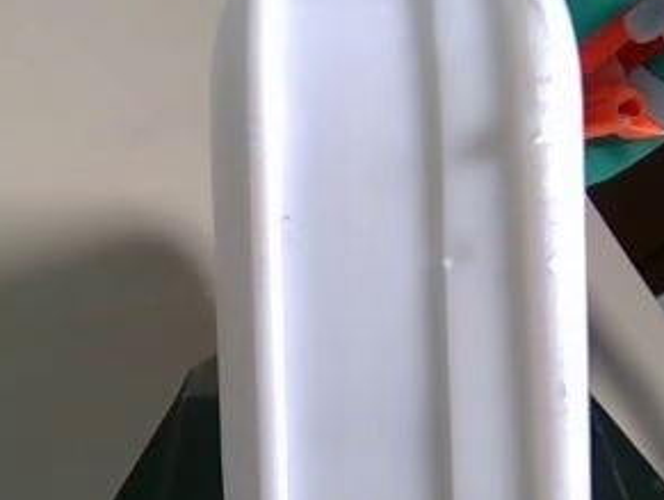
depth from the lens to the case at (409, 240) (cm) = 7.0
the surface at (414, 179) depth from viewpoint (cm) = 7.1
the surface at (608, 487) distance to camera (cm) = 8.3
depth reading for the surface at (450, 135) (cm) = 7.1
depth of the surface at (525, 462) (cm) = 6.7
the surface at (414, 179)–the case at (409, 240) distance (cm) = 0.5
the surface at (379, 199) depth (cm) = 7.0
